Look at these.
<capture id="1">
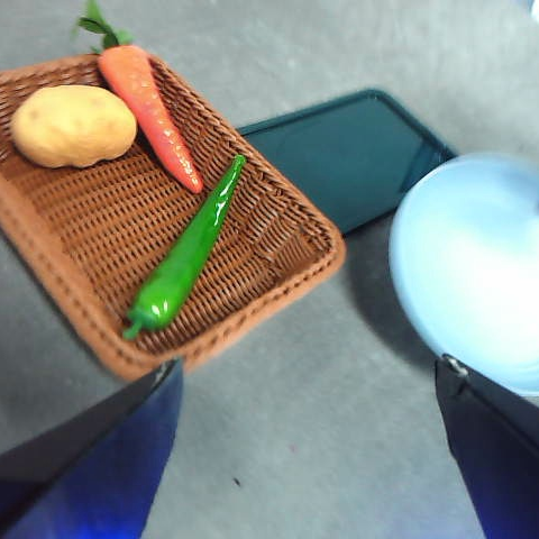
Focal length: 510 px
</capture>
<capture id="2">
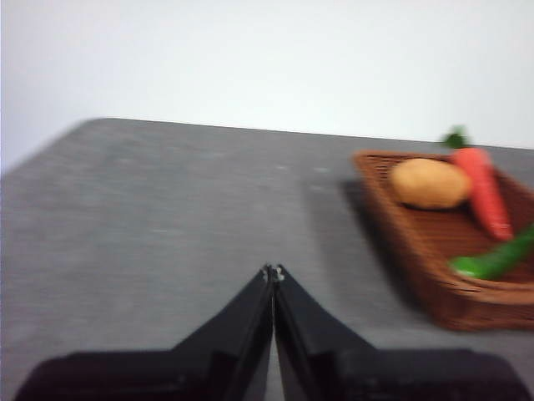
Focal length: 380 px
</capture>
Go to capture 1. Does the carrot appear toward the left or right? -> left
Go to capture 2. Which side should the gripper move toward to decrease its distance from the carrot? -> right
